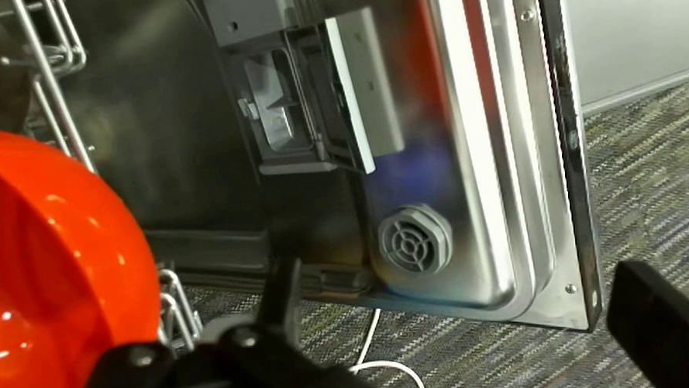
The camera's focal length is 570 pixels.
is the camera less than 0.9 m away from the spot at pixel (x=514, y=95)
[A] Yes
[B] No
A
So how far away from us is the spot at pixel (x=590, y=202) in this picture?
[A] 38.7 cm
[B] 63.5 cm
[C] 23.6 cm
A
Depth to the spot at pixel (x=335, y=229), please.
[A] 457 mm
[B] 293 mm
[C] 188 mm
A
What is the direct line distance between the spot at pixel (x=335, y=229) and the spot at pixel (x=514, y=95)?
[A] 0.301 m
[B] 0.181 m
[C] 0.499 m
B
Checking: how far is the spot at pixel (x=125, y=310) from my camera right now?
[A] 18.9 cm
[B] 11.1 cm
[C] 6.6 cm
A
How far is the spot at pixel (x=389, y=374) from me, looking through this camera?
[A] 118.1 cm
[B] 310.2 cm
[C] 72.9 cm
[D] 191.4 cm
A
